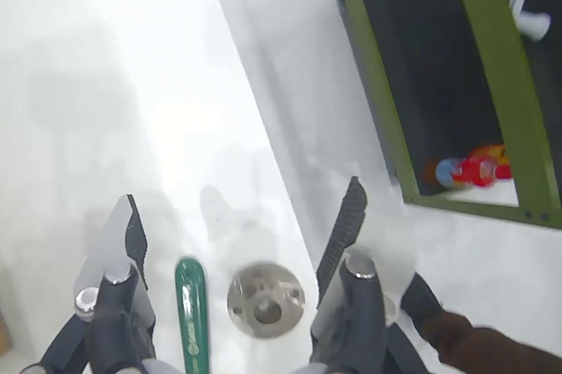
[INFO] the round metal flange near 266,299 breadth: 55 millimeters
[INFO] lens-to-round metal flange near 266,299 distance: 196 millimeters
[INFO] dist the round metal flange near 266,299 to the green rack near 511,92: 430 millimeters
